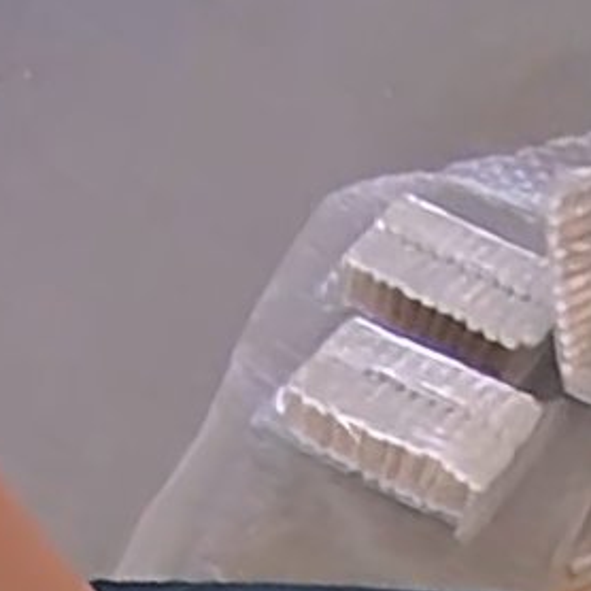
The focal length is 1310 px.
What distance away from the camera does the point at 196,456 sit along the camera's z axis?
1.153m

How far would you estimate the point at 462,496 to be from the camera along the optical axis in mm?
1101

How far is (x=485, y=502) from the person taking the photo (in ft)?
3.599

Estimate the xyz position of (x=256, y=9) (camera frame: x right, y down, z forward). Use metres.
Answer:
(-0.054, -0.413, 1.973)

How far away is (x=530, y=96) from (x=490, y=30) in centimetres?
11.4

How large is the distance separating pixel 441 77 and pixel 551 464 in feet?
2.959

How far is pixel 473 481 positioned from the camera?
1.085 meters

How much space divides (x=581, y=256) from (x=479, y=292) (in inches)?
4.07

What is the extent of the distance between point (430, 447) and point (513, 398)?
3.49 inches

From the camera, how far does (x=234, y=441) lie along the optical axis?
1.188 m

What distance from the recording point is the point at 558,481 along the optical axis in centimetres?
111.6

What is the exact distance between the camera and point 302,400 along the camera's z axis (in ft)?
3.793

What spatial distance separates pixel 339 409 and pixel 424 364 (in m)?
0.090

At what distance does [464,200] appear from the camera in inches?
51.01

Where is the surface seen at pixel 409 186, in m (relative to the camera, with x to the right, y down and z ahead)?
(0.114, -0.108, 1.322)

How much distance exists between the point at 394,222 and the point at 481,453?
0.294 metres

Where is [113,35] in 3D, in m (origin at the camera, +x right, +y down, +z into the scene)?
(-0.273, -0.392, 2.078)

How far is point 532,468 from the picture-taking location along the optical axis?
3.713 feet
